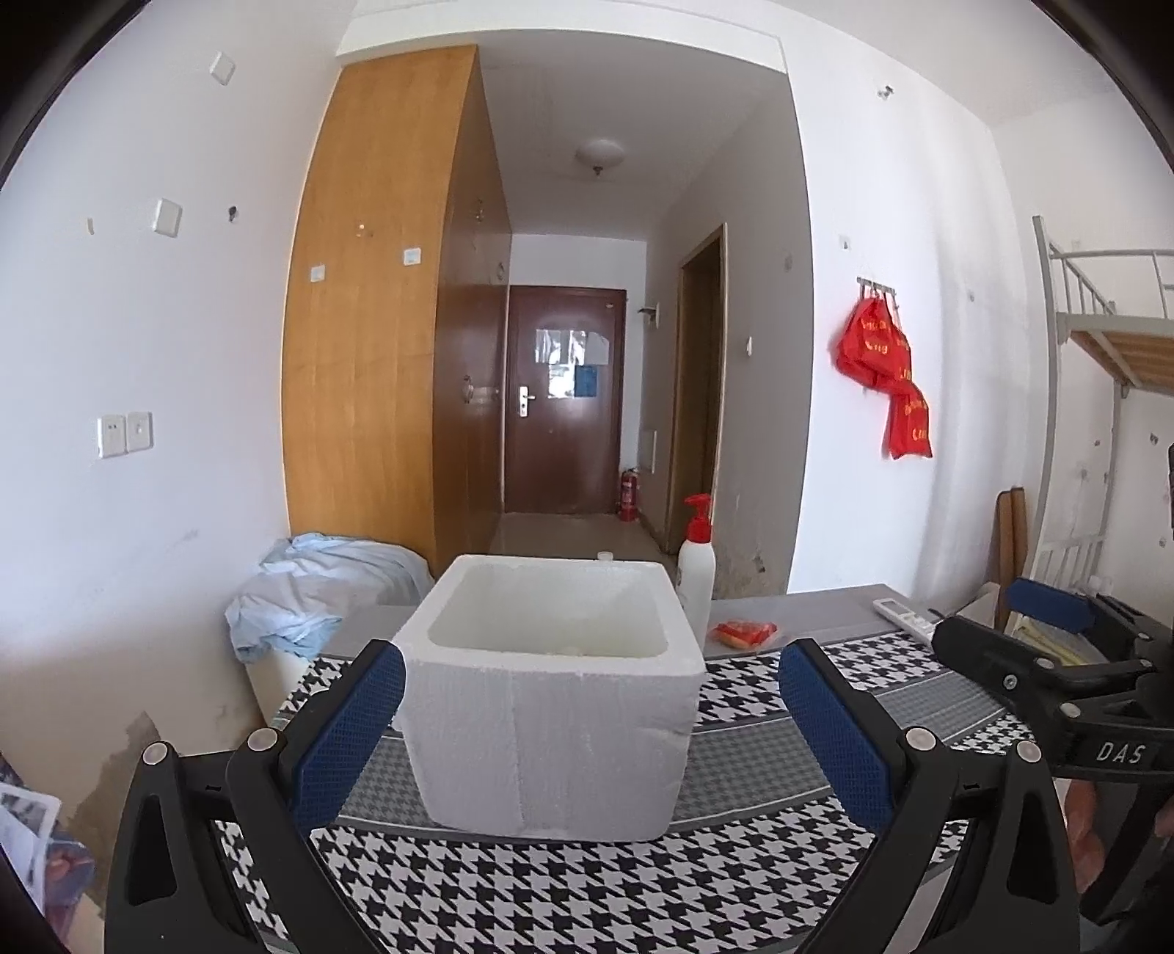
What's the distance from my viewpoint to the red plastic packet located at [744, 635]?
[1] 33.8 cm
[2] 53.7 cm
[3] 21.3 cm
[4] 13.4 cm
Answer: 2
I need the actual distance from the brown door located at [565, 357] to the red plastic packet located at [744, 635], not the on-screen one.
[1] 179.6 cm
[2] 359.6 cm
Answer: 2
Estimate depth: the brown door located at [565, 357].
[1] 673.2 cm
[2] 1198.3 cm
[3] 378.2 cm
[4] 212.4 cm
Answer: 3
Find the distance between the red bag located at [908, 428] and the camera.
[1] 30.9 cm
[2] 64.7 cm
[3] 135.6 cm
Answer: 3
